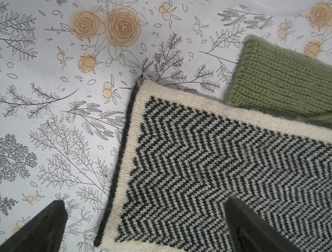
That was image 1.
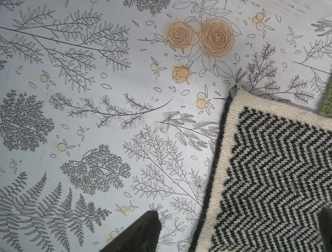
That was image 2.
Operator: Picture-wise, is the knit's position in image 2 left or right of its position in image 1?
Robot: Right.
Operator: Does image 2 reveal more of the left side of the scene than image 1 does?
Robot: Yes.
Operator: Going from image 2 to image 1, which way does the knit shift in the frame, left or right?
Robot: Left.
